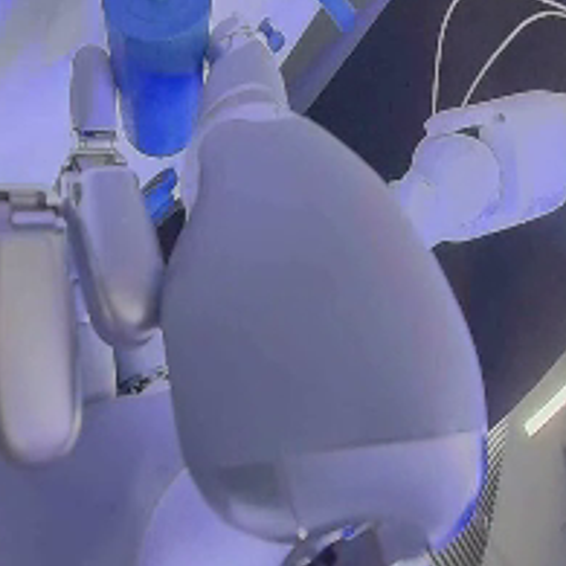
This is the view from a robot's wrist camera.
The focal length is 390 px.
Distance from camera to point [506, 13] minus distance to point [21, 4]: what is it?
49.9 centimeters.

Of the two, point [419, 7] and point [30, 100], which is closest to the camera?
Point [30, 100].

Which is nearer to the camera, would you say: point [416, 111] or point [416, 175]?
Point [416, 175].

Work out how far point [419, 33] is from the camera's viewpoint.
65.5 centimeters.

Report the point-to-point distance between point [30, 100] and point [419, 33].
70.5 centimeters.

